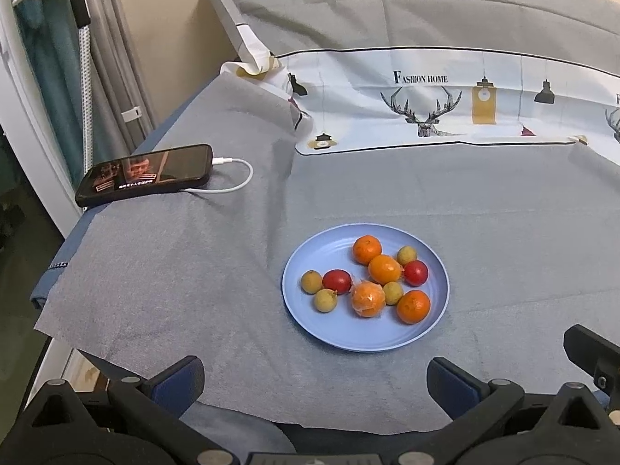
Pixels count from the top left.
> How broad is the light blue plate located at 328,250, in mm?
199 mm
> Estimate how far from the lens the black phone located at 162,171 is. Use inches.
13.2 in, roughly.
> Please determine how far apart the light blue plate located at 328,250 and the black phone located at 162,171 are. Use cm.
It comes to 23.6 cm.
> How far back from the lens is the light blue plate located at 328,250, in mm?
I'd estimate 458 mm.
